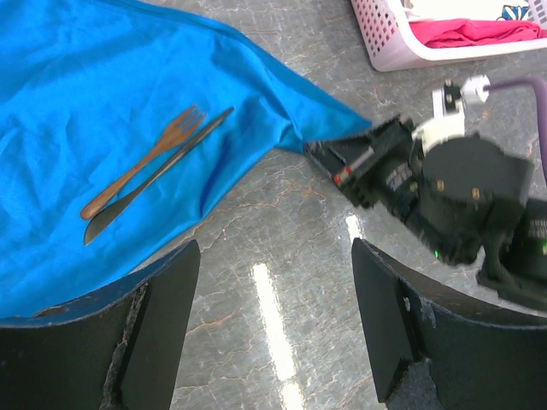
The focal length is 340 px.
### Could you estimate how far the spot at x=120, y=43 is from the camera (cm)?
35.6 centimeters

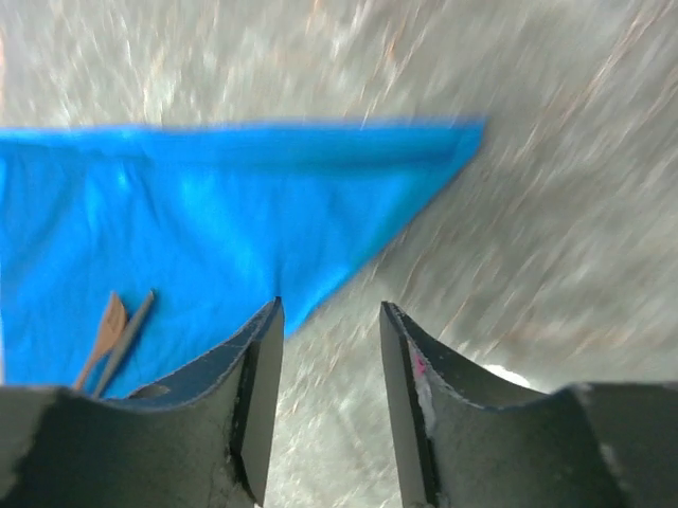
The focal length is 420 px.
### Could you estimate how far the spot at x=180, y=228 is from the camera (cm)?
25.6 centimeters

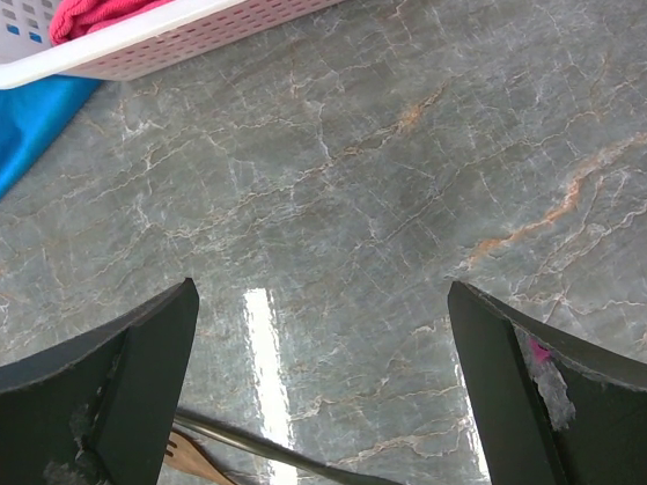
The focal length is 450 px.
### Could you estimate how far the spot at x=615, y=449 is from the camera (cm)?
6.6 centimeters

